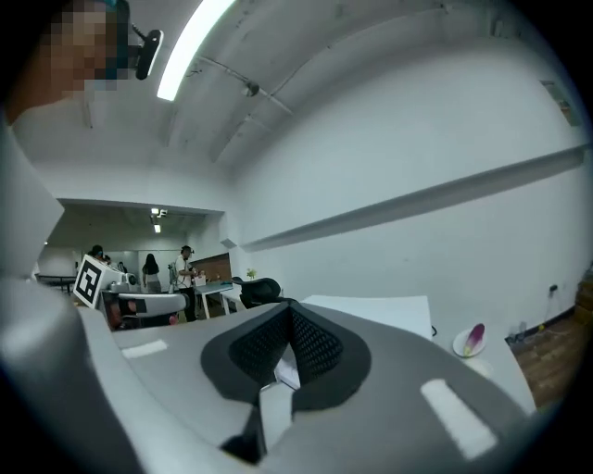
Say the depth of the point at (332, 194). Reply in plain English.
The point at (332, 194) sits 1.267 m from the camera.
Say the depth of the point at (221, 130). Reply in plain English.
The point at (221, 130) sits 1.877 m from the camera.
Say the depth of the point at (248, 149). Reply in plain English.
The point at (248, 149) sits 2.239 m from the camera.
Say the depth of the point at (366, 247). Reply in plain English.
The point at (366, 247) sits 1.194 m from the camera.
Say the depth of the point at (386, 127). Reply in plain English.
The point at (386, 127) sits 0.898 m from the camera.
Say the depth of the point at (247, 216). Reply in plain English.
The point at (247, 216) sits 2.202 m from the camera.
